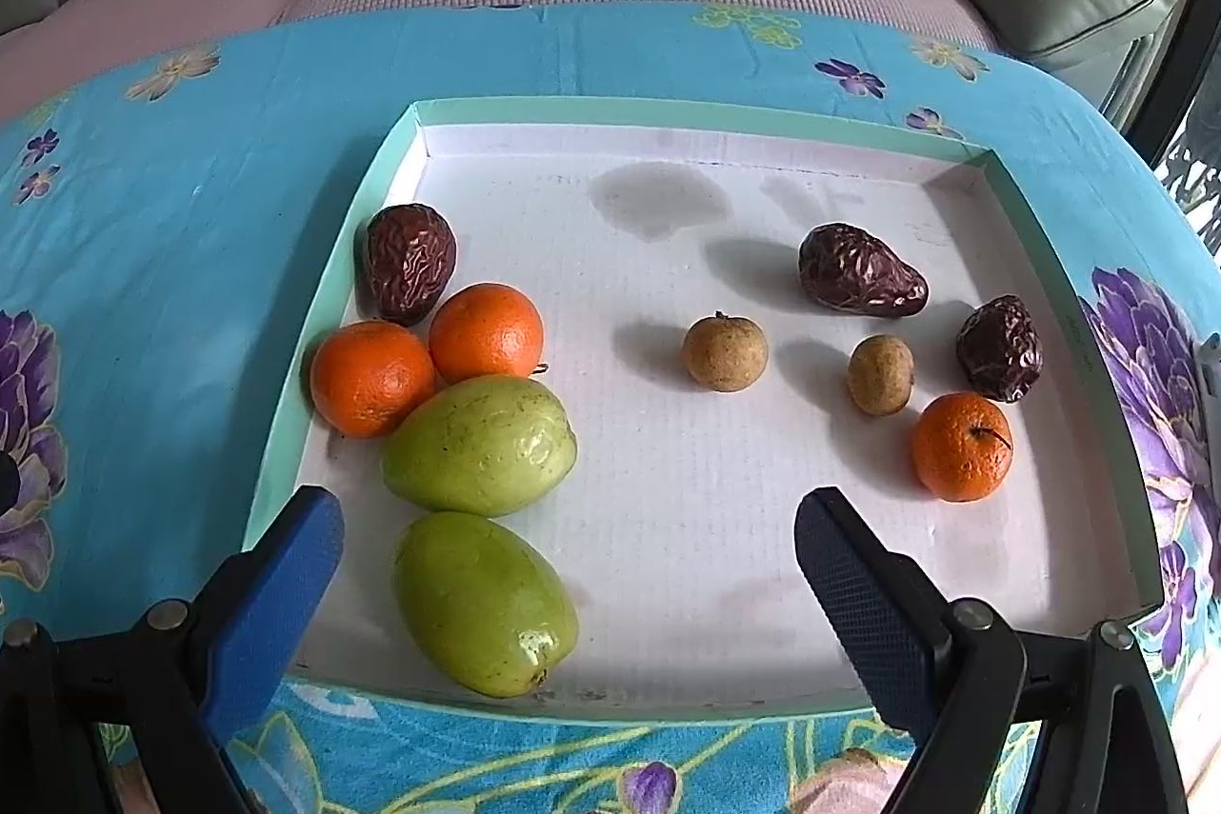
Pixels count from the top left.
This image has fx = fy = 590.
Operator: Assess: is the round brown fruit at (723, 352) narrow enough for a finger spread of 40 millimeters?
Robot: Yep.
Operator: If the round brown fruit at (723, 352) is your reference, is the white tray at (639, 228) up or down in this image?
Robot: Up.
